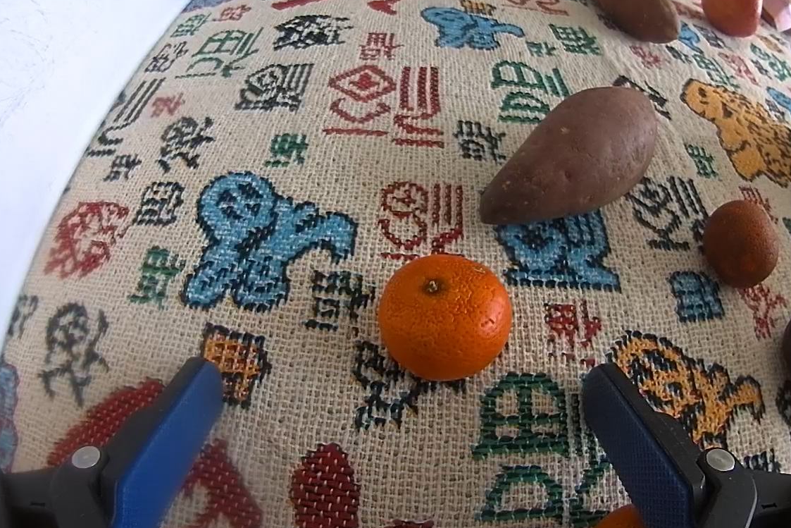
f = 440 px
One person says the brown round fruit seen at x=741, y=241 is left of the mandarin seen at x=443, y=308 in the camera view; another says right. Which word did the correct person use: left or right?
right
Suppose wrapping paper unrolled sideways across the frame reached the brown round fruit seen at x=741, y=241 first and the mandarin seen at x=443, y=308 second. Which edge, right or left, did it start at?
right
